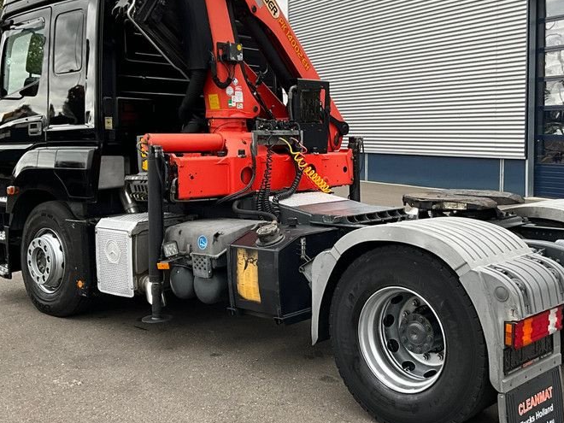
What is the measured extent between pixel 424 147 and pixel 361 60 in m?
3.62

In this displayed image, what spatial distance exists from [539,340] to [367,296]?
2.95 ft

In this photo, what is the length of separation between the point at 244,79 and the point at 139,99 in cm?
93

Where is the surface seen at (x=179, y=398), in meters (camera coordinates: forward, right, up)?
(4.09, -0.60, -1.09)

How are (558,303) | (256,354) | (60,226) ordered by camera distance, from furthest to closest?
(60,226) > (256,354) > (558,303)

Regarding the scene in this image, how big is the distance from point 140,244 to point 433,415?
266 cm

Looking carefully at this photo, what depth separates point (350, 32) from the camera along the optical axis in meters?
20.0

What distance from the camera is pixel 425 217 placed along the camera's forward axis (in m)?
4.43

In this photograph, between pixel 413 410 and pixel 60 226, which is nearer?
pixel 413 410

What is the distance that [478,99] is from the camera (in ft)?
52.3

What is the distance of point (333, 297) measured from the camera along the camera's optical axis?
12.6 feet

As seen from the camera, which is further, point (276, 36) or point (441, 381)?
point (276, 36)

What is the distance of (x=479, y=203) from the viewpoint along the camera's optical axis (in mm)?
4140

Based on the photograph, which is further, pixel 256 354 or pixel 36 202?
pixel 36 202

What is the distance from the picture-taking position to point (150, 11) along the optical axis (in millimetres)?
5101

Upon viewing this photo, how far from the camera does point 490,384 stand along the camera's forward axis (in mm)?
3151

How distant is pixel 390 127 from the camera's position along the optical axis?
18.8m

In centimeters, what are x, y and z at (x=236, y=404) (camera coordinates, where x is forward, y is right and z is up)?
(398, -26, -110)

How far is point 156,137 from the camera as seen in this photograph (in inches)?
198

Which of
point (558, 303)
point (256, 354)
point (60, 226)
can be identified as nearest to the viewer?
point (558, 303)

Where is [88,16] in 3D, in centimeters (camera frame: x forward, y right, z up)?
(550, -155, 156)

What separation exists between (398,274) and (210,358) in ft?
6.07

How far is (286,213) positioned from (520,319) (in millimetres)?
2255
